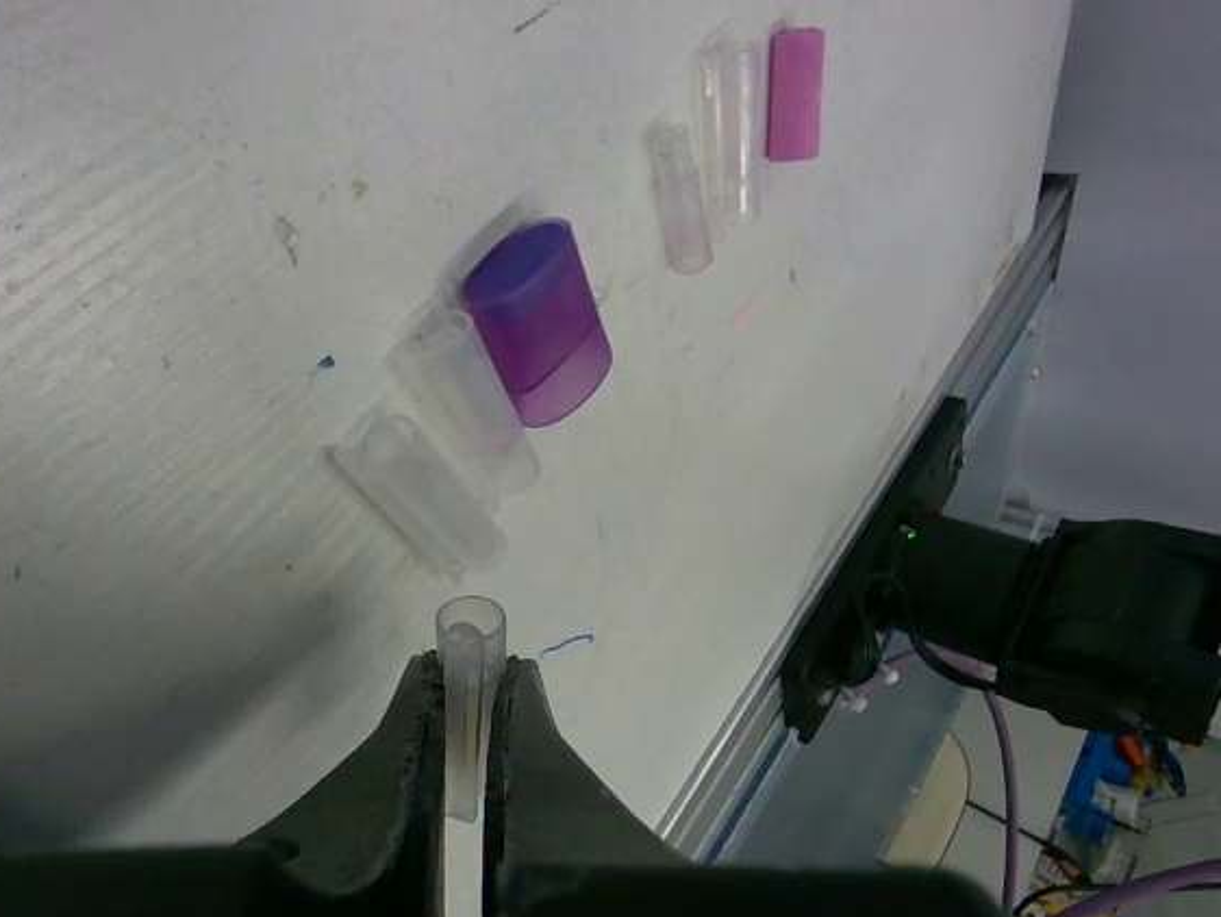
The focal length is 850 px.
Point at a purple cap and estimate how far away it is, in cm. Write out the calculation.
Position in the image: (529, 298)
Edge pixels: (504, 238), (584, 402)
Apparent size = √((584 − 504)² + (402 − 238)²) = 182 px
True size ≈ 3.5 cm
Distance from the camera = focal length × true size / apparent size = 850 × 3.5 / 182 = 16.3 cm
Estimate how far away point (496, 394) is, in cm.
16.5
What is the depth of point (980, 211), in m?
0.42
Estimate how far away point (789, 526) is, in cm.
33.8
